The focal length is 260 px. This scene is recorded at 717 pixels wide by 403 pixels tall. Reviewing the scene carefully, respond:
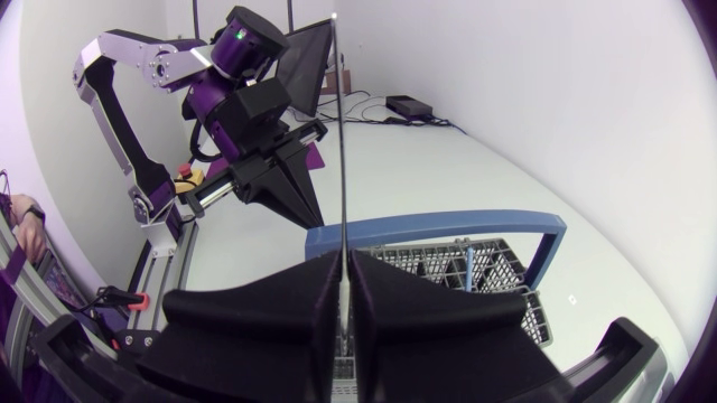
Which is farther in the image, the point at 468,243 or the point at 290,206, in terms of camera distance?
the point at 468,243

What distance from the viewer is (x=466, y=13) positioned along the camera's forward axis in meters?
0.686

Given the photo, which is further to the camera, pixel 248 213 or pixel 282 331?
pixel 248 213

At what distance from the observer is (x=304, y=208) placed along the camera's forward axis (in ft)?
0.738

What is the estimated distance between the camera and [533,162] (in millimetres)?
608

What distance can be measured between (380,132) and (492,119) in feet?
1.336

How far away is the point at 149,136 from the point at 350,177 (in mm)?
2000

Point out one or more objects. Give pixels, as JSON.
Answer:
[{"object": "basket", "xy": [476, 274]}, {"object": "knife", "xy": [340, 133]}]

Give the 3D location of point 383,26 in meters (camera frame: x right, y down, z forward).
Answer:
(0.217, -0.998, 1.326)

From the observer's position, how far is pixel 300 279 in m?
0.063

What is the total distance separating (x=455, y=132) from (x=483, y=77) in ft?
0.816

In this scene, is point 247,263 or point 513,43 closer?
point 247,263

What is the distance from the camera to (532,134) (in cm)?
59.0

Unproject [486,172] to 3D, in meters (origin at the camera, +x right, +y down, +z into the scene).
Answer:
(0.388, -0.044, 0.639)

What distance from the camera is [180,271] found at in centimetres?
34.9

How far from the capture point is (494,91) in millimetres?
699

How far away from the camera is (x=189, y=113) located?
23.7cm

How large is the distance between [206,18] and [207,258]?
2.737 metres
